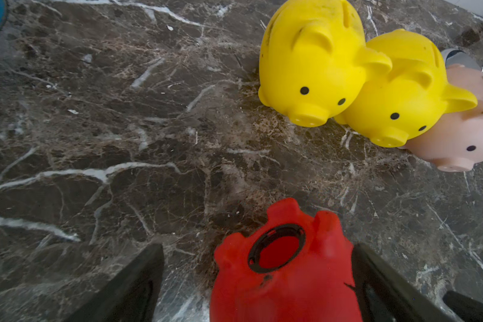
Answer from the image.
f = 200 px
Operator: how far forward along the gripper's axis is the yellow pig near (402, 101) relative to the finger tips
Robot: Approximately 12.1 cm.
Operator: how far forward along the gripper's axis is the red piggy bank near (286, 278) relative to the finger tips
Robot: Approximately 0.6 cm.
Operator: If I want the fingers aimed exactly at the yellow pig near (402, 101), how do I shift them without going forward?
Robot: 13.6 cm to the right and 3.2 cm up, then it's aligned.
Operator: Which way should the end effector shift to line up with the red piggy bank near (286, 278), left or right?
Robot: Right!
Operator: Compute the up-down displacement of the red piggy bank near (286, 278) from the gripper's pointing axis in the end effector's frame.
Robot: Go 2.8 cm down.
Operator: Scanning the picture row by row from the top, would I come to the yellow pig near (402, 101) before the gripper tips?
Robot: Yes.
